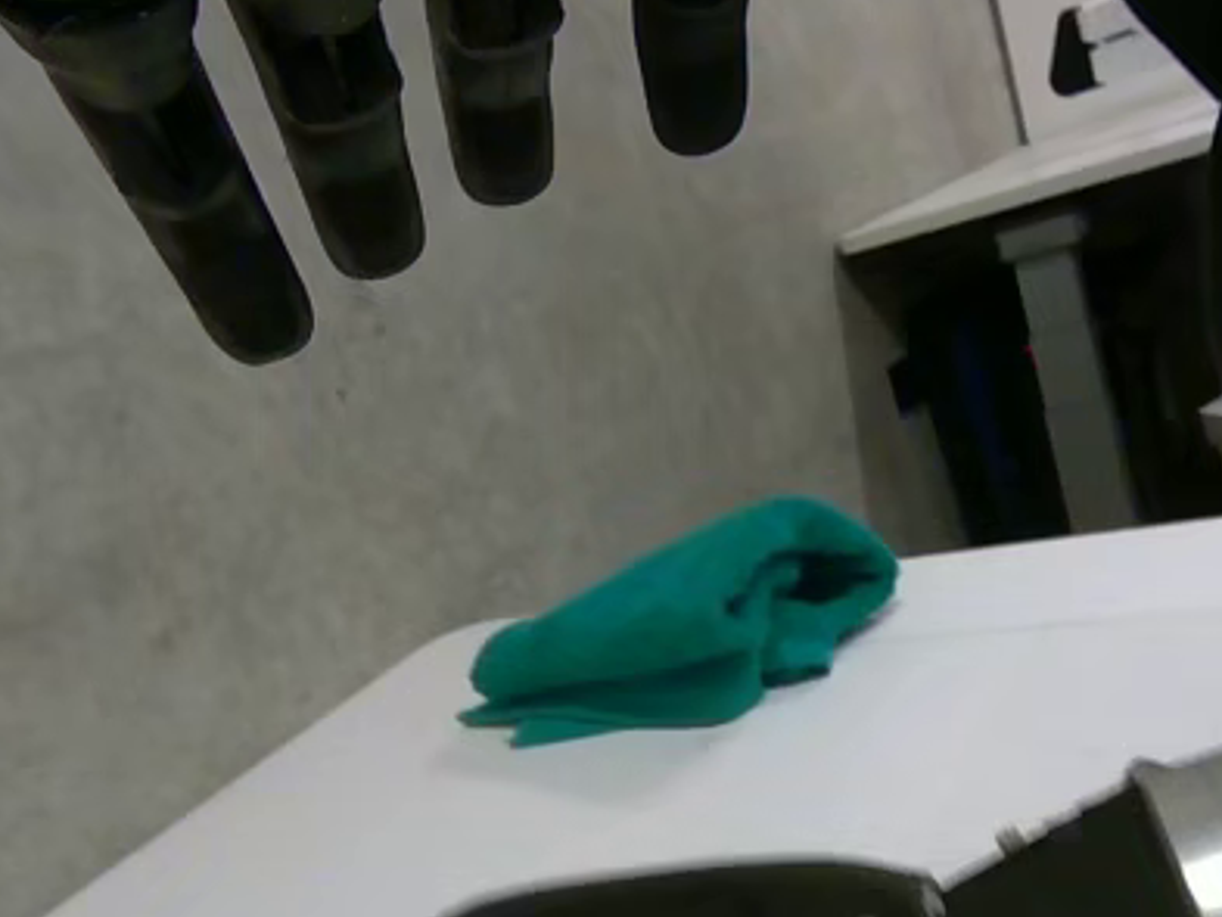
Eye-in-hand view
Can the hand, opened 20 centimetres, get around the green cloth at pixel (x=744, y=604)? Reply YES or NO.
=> YES
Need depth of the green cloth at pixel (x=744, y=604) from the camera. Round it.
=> 64 centimetres
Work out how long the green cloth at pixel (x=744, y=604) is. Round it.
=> 24 centimetres
